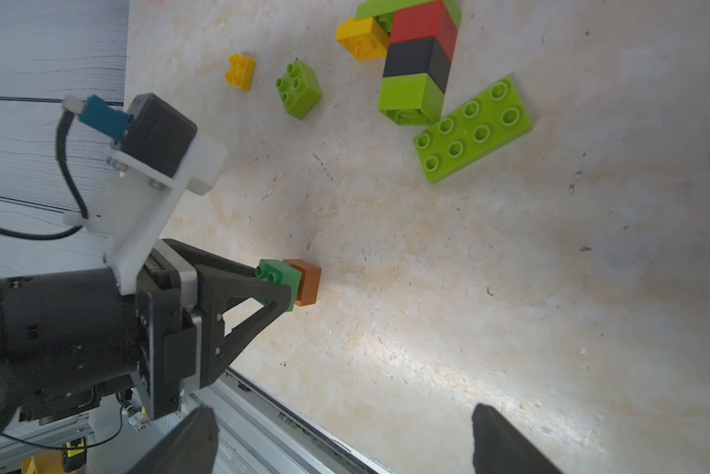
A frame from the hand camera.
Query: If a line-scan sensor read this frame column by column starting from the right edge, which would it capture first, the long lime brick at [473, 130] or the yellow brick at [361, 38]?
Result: The long lime brick.
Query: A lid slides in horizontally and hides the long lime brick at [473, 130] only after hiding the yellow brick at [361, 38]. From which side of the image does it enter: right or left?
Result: Left.
